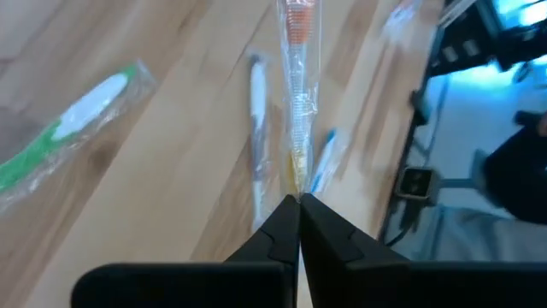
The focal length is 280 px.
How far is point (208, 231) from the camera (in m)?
0.237
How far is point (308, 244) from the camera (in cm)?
8.6
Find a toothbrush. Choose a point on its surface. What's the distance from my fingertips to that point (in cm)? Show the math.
Where the fingertips would meet: pixel (300, 205), depth: about 11.0 cm
Toothbrush: pixel (60, 133), depth: about 17.9 cm
Forward = object depth - fingertip depth = 17.9 - 11.0 = 6.9 cm
Right of the fingertips: about -15.1 cm
Down from the fingertips: about -3.4 cm
Distance = sqrt(forward^2 + right^2 + down^2) = sqrt(6.9^2 + (-15.1)^2 + (-3.4)^2) = 16.9 cm
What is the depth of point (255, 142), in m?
0.260
